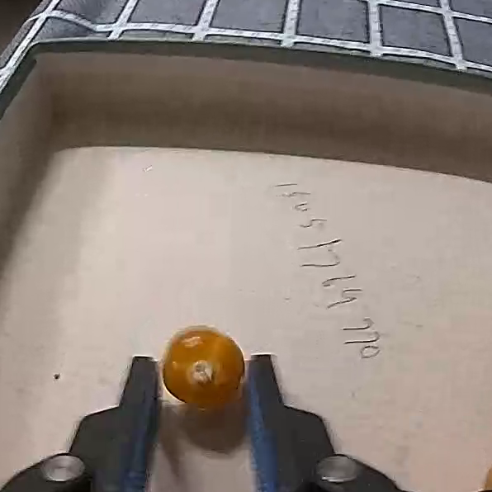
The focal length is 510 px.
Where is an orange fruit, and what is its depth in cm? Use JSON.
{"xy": [200, 363], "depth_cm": 11.2}
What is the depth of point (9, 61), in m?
0.21
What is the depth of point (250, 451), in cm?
12.3
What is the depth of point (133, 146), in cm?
17.9
